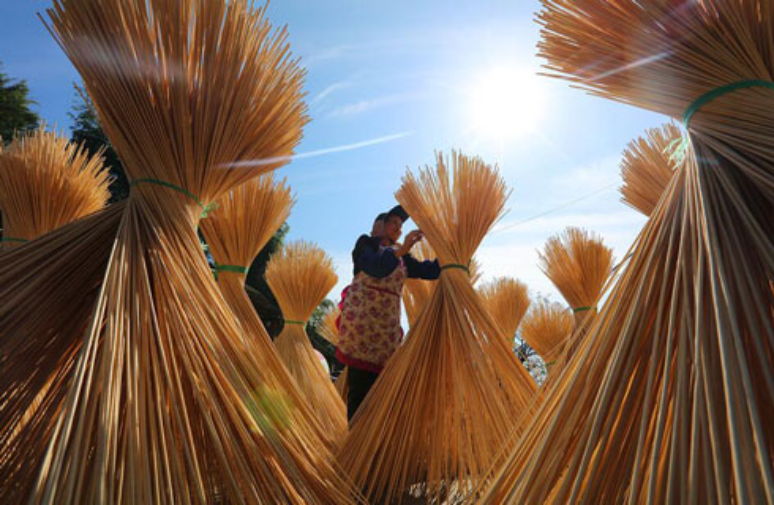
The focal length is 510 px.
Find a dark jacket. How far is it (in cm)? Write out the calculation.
Pixel: (389, 261)
Edge pixels: (353, 253), (439, 273)
Size in the image = √((439 - 353)² + (273 - 253)²) = 88 px
Physical size ≈ 55.0 cm
Distance from the camera = focal length · physical size / size in the image = 510 · 55.0 / 88 = 318.8 cm
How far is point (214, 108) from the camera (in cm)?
188.6
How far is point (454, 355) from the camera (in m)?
2.354
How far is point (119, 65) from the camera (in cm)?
176.1
